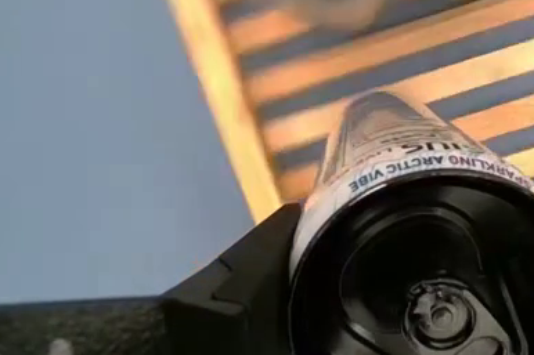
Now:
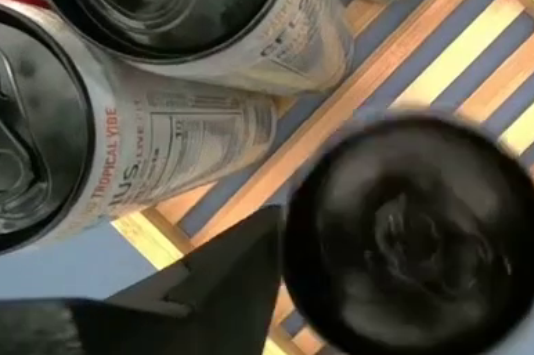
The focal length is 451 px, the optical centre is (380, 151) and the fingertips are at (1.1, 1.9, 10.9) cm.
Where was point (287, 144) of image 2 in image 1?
[390, 31]
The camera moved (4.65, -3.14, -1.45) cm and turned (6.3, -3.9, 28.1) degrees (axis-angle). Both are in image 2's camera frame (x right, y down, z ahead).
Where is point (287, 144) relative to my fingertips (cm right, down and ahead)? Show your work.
Same point in image 1: (390, 31)
Lens distortion: small
Corrected for the turn = (390, 31) rotated by (-6.3, 3.9, -28.1) degrees = (374, 83)
Shift in x = 374 - 287 = 87 px
Pixels from centre = 374 - 380 = -6 px
Depth = (focal length · move right - pixels from centre · move ahead) / shift = (451 · 4.65 - (-6) · (-1.45)) / 87 = (2097.15 - 8.7) / 87 = 2088.45 / 87 = 24.0 cm
Right of the camera = (x - centre x) · depth / focal length = (287 - 380) · 24.0 / 451 = -4.9 cm
Down from the camera = (y - centre y) · depth / focal length = (144 - 151) · 24.0 / 451 = -0.4 cm
Offset = (right, down, depth) - fingertips = (-4.9, -0.4, 24.0) - (1.1, 1.9, 10.9) = (-6.0, -2.3, 13.1) cm
Between the fingers? no
